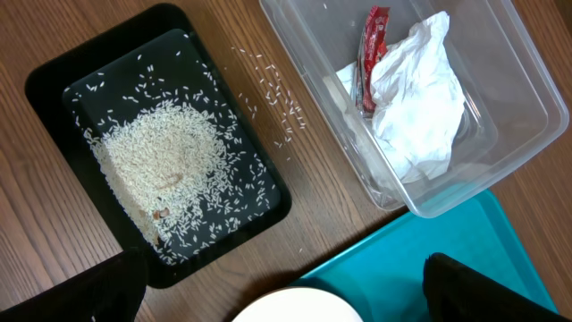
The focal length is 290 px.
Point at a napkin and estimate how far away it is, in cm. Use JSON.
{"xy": [420, 98], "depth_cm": 32.6}
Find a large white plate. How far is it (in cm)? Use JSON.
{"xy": [290, 309], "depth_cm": 34.6}
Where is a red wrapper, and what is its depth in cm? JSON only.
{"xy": [374, 45], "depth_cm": 34.1}
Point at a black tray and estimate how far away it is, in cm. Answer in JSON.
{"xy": [45, 80], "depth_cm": 31.9}
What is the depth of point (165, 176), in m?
0.344
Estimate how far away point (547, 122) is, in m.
0.286
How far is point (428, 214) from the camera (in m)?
0.267
